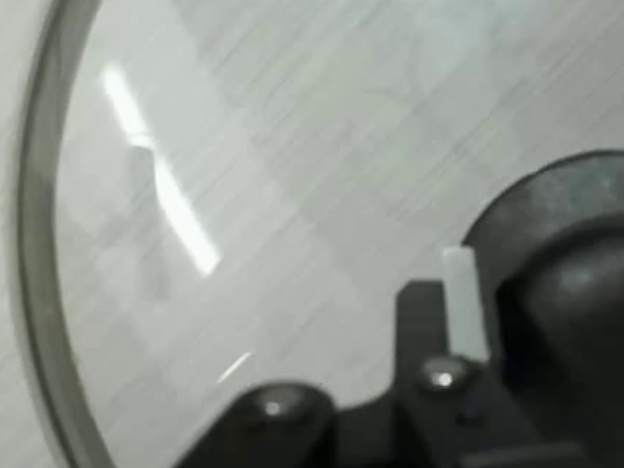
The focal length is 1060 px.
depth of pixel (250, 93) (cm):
33
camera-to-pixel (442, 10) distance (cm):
30
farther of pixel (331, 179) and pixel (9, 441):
pixel (9, 441)
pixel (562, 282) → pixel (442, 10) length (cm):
16
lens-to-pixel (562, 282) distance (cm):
16
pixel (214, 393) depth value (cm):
36
